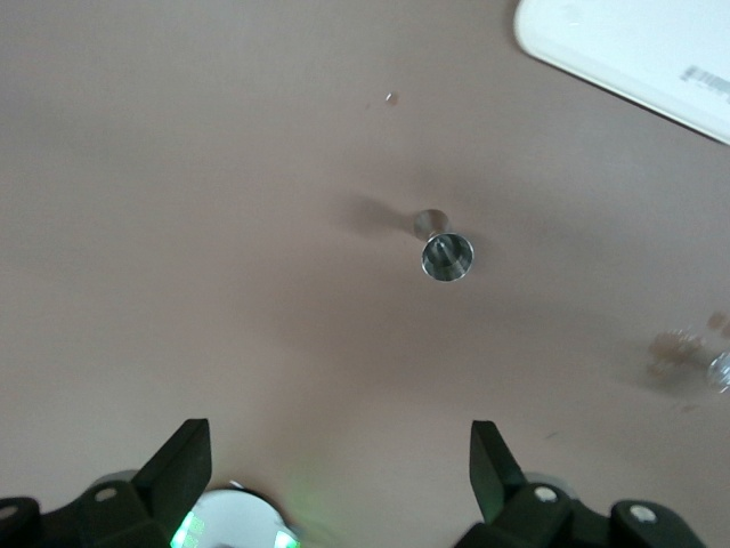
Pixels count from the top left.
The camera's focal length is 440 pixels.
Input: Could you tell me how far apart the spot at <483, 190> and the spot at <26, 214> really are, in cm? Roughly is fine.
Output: ~52 cm
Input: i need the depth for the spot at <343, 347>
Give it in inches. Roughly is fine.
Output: ~23 in
